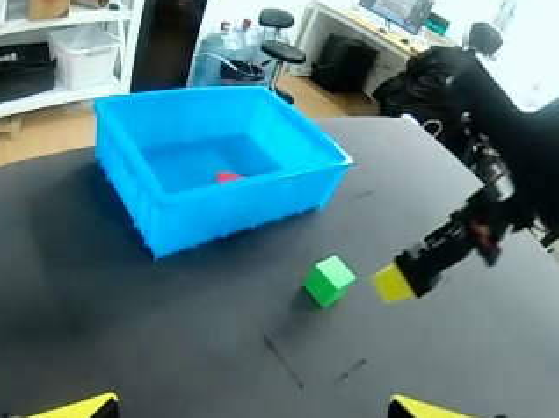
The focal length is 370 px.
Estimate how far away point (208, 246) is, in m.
0.335
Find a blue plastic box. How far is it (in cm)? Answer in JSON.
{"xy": [167, 144], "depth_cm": 40.7}
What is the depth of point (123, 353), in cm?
24.6
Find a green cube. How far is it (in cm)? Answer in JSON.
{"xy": [327, 280], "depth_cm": 31.3}
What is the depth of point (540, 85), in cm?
188.3
